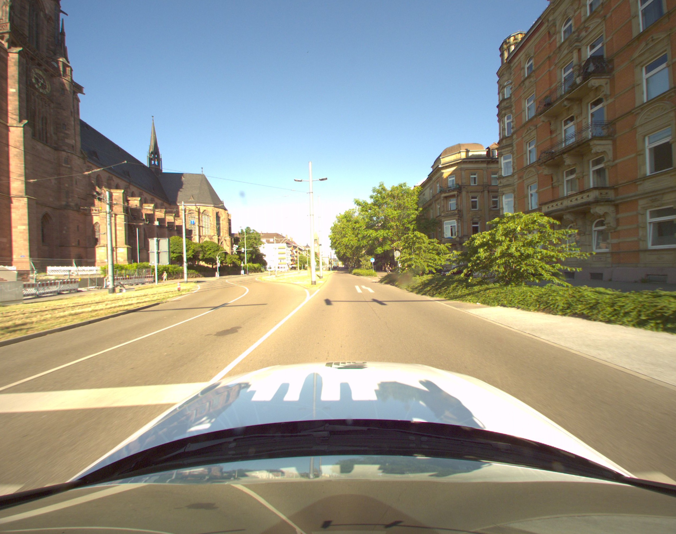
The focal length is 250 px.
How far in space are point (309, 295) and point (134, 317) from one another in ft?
24.3

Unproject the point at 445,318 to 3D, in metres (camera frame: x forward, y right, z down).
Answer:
(7.45, 3.03, 1.54)

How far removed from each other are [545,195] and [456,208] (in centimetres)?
1663

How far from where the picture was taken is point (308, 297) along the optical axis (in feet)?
41.7

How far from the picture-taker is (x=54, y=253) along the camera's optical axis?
1502 inches

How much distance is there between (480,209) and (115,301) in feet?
133

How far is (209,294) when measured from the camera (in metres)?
17.4

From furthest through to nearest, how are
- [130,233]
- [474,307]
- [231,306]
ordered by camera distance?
[130,233]
[231,306]
[474,307]

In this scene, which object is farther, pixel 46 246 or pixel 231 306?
pixel 46 246

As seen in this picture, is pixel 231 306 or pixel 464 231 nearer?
pixel 231 306

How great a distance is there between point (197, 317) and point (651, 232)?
848 inches

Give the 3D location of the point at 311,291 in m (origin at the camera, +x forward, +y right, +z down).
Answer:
(15.59, -1.94, 1.60)

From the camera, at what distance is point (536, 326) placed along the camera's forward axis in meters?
6.12

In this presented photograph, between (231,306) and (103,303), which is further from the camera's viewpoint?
(103,303)

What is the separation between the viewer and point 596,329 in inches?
218

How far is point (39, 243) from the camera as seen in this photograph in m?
35.8

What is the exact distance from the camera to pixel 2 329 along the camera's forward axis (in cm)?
838

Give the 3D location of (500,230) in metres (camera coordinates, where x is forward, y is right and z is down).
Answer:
(8.59, 5.36, -1.18)

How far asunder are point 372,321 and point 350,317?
77 cm

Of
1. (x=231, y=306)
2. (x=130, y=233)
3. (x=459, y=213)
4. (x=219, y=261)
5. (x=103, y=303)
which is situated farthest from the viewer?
(x=219, y=261)

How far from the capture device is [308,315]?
323 inches

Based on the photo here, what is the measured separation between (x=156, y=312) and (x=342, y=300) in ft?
25.7

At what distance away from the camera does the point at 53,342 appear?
20.4 feet
